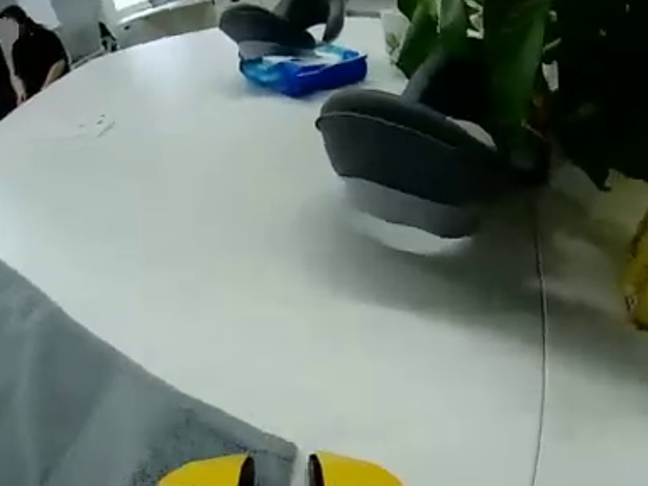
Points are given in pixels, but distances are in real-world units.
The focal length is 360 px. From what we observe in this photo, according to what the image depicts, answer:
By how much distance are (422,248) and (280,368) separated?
0.339ft

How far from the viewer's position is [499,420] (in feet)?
0.42

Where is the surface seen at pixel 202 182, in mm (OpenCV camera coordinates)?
(-91, -48, 260)

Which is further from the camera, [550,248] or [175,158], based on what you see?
[175,158]

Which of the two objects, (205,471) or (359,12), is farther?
(359,12)

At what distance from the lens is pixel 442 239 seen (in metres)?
0.20

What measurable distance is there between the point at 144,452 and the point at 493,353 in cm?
16.3

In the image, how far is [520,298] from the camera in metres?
0.17

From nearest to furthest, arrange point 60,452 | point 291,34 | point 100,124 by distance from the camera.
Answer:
point 60,452 < point 291,34 < point 100,124

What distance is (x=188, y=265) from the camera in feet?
0.65

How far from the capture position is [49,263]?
210 mm

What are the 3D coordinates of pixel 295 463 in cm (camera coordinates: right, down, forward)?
(-0.9, 8.5, 12.0)

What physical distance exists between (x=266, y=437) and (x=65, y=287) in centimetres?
17.2

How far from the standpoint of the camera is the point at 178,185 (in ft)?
0.85

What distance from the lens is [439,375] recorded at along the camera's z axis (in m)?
0.14

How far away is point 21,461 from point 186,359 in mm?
107

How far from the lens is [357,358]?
153 mm

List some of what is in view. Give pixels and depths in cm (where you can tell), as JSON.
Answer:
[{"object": "potted plant", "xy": [589, 36]}, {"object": "blue pack", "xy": [302, 70], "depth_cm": 34.0}, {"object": "grey headset", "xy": [403, 154], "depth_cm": 15.2}]
